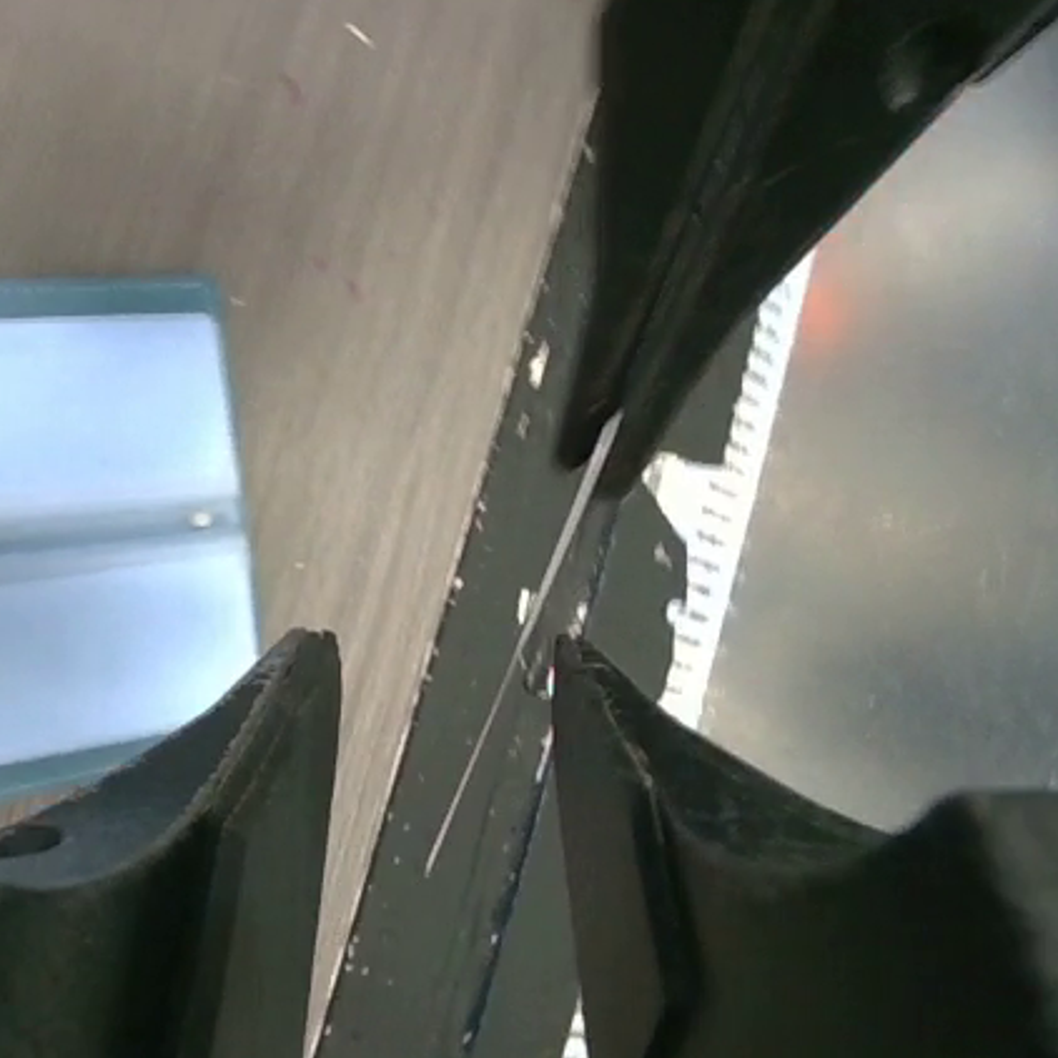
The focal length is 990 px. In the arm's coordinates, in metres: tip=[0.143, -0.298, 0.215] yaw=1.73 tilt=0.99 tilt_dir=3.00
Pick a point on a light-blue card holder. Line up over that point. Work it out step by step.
Light-blue card holder: pixel (73, 542)
Where the gripper would land: (206, 608)
Offset right in the image ≈ -0.041 m
Offset up in the image ≈ 0.022 m
Image right, in the arm's axes = (cos(yaw), sin(yaw)) = (cos(1.73), sin(1.73)) = (-0.159, 0.987)
Image up, in the arm's axes = (-sin(yaw), cos(yaw)) = (-0.987, -0.159)
Move = offset right × image right + offset up × image up = -0.041 × (-0.159, 0.987) + 0.022 × (-0.987, -0.159) = (-0.015, -0.044) m
New position = tip + move = (0.143, -0.298) + (-0.015, -0.044) = (0.128, -0.342) m
Distance to move = √((-0.015)² + (-0.044)²) = 0.046 m
Lined up already (within 0.02 m)? 0.046 ≥ 0.02, so no
